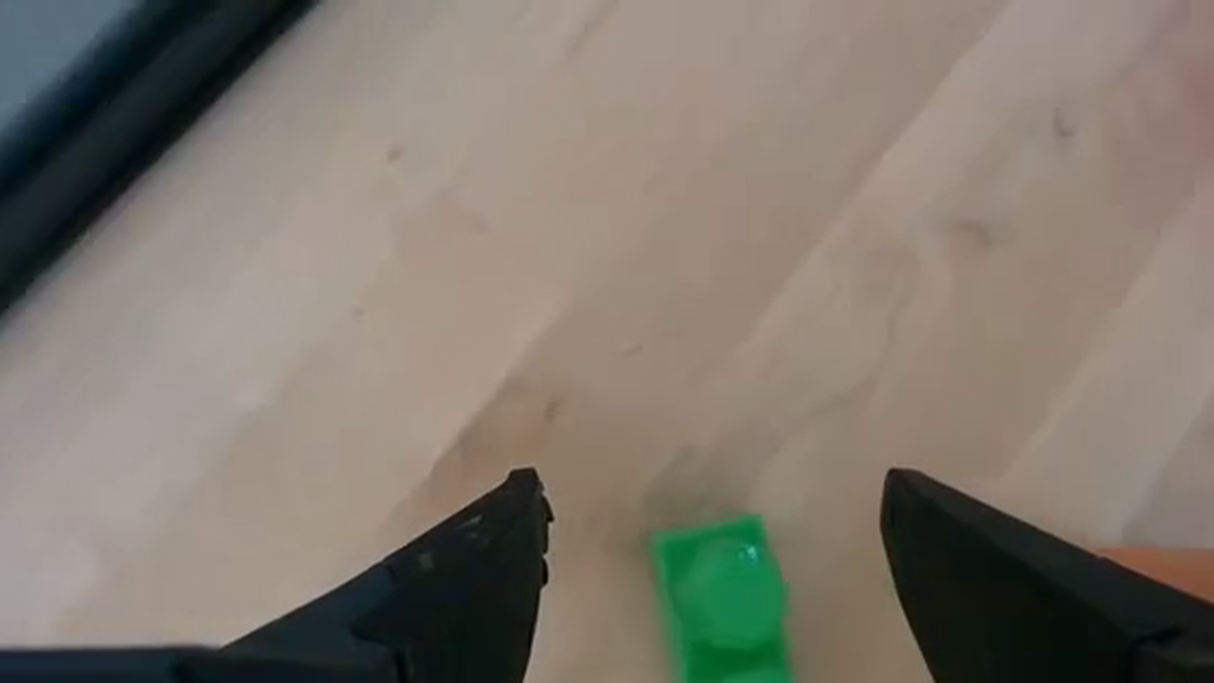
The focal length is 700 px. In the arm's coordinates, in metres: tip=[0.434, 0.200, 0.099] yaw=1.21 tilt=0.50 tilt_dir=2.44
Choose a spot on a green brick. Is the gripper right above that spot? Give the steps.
Green brick: at (726, 641)
Spot straight below the gripper: (628, 496)
Gap right in the picture ≈ 0.021 m
Gap up in the picture ≈ -0.035 m
Picture right, in the arm's axes = (cos(yaw), sin(yaw)) = (cos(1.21), sin(1.21)) = (0.353, 0.936)
Picture up, in the arm's axes = (-sin(yaw), cos(yaw)) = (-0.936, 0.353)
Move = gap right · picture right + gap up · picture up = 0.021 · (0.353, 0.936) + (-0.035) · (-0.936, 0.353) = (0.040, 0.007) m
Goal = tip + move = (0.434, 0.200) + (0.040, 0.007) = (0.474, 0.207) m
Distance to move = √(0.040² + 0.007²) = 0.041 m
Lined up (within 0.02 m)? 0.041 ≥ 0.02, so no
